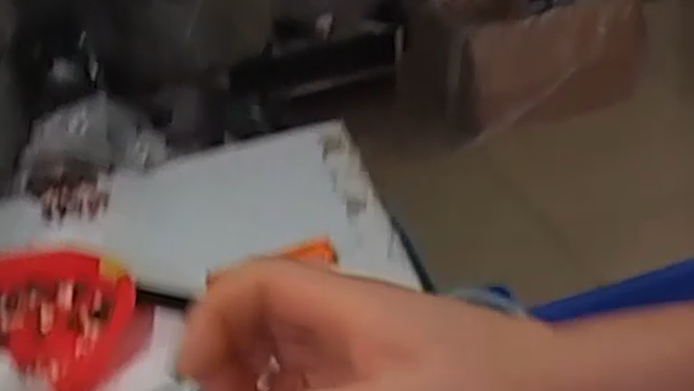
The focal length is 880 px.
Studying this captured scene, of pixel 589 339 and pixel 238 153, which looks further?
pixel 238 153

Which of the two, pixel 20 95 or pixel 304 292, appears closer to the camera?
pixel 304 292

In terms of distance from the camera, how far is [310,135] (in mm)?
720

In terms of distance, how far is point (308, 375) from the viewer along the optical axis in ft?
1.12

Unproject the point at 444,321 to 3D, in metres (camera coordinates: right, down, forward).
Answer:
(0.035, 0.045, 0.307)

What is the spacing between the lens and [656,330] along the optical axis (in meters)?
0.33

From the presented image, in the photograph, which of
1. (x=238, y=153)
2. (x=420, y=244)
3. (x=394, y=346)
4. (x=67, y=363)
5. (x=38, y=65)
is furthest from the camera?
(x=420, y=244)

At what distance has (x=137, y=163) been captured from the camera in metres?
0.73

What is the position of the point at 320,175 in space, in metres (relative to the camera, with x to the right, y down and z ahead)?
(-0.020, -0.016, 0.714)

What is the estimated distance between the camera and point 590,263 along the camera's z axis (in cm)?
209.9

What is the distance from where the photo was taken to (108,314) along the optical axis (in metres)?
0.54

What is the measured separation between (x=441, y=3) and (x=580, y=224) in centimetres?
63.0

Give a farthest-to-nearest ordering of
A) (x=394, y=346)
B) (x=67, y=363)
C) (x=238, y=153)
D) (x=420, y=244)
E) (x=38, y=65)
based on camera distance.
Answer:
(x=420, y=244) → (x=38, y=65) → (x=238, y=153) → (x=67, y=363) → (x=394, y=346)

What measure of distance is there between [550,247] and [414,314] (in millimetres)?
1831

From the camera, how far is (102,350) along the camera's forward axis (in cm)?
51.6

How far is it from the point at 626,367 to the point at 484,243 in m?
1.79

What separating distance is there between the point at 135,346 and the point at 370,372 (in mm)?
269

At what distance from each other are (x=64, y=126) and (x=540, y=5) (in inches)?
70.71

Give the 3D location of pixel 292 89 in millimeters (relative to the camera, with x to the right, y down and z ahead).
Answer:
(-142, -282, 2403)

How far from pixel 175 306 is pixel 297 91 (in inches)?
74.07

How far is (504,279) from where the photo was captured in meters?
2.08

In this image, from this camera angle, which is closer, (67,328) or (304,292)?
(304,292)

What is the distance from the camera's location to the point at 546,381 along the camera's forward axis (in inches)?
11.65
